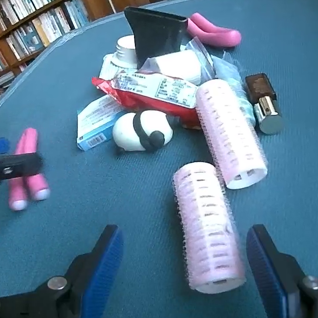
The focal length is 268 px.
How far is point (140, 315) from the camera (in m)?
0.124
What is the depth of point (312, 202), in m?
0.139
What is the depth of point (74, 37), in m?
0.565
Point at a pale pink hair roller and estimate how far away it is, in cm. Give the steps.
Position in the image: (209, 226)
Edge pixels: (183, 232), (234, 222)
Span in the image = √((234 − 183)² + (232 − 222)²) = 52 px
Real span ≈ 2.5 cm
Depth = focal length × real span ÷ span in the image = 268 × 2.5 ÷ 52 = 12.9 cm
